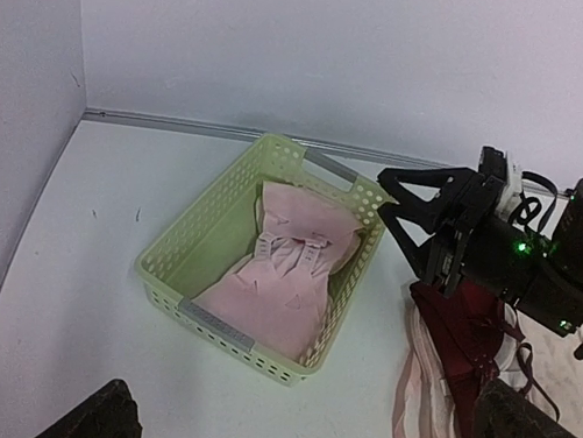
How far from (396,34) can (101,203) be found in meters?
0.512

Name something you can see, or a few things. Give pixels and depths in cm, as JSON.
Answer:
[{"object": "basket", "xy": [215, 327], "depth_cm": 35.6}, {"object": "pink garment", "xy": [291, 269], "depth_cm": 46.2}]

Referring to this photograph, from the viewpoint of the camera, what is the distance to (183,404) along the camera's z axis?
1.226 ft

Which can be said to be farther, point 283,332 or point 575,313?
point 283,332

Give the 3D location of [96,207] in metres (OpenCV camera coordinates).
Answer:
(-0.269, -0.013, 0.503)

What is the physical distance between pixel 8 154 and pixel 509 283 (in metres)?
0.545

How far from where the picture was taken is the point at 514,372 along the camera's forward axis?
0.451m

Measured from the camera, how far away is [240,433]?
36.7cm

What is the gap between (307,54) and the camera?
599 mm

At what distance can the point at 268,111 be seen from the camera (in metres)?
0.682

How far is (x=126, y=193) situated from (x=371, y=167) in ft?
1.374

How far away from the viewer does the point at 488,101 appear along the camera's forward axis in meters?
0.670

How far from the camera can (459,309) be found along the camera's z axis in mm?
494

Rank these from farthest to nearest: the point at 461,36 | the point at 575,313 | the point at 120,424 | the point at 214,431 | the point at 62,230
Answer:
the point at 461,36
the point at 62,230
the point at 214,431
the point at 575,313
the point at 120,424

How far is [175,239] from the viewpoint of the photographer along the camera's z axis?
1.424 ft

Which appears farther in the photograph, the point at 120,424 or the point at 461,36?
the point at 461,36

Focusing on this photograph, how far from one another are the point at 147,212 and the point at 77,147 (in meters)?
0.183

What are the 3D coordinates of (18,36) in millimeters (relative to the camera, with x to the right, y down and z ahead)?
(-327, -210, 360)
